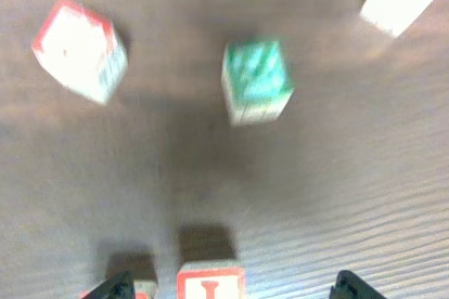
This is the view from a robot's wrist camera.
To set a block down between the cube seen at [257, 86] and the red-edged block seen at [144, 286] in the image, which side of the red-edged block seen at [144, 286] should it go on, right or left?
right
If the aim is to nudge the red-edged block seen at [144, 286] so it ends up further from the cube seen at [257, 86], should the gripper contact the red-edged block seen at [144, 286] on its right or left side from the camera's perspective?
right
